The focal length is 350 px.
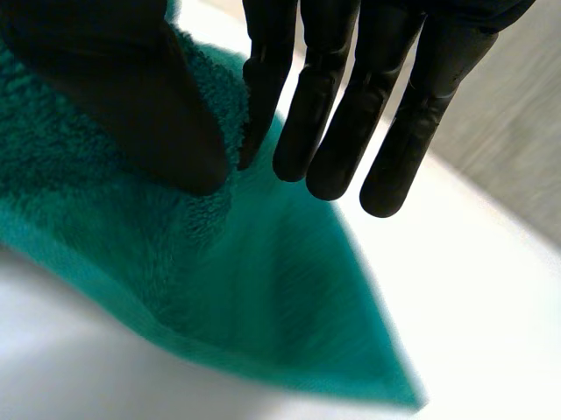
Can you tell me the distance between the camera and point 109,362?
10.5cm

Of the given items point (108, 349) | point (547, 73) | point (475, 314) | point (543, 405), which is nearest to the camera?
point (108, 349)

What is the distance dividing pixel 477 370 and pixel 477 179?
486 millimetres

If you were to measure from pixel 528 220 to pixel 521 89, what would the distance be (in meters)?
0.208

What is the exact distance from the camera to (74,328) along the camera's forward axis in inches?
4.23

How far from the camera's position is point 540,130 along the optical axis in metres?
0.524

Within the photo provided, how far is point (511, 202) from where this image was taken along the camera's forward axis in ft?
1.824

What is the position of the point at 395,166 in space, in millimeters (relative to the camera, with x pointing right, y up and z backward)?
(41, 14, -120)

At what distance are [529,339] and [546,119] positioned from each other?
0.428 metres

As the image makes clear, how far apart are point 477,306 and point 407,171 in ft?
0.578

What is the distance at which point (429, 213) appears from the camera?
0.344 m

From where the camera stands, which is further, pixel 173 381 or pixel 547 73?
pixel 547 73

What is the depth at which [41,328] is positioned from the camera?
0.103 meters

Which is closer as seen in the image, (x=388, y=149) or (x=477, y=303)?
(x=388, y=149)

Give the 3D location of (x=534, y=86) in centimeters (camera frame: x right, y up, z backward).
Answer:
(39.6, 18.7, -52.7)

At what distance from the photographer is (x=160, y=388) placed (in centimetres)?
10.6

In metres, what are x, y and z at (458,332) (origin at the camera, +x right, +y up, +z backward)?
(0.108, -0.076, -0.206)

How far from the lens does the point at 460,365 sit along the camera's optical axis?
18.3cm

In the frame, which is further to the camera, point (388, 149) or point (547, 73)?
point (547, 73)

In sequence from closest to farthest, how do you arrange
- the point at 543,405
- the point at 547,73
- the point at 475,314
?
the point at 543,405
the point at 475,314
the point at 547,73

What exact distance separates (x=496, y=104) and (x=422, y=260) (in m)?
0.448

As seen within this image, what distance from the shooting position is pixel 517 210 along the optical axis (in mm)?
551

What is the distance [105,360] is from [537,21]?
0.693m
